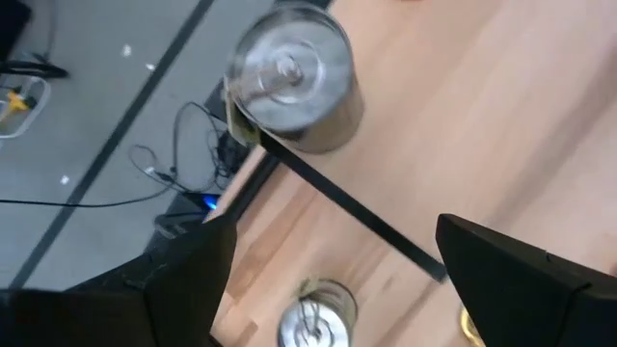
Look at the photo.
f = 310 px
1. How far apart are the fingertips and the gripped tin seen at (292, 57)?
4.6 inches.
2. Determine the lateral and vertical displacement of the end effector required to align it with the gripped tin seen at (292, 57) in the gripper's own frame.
Left: 0.8 inches, then up: 2.3 inches.
